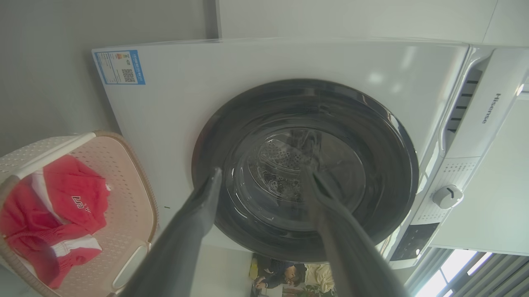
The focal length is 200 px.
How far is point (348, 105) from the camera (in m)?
0.35
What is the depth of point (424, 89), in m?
0.34
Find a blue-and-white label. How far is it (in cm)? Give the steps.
Pixel: (118, 63)
Opposite edges: (118, 51), (120, 83)
Span in pixels = √((120 − 118)² + (83 − 51)²) = 32 px
Physical span ≈ 6.5 cm
Distance from the camera = focal length × physical span / span in pixels = 200 × 6.5 / 32 = 40.6 cm
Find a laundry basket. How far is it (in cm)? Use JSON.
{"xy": [96, 279], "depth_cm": 39.4}
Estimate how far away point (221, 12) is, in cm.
89.2
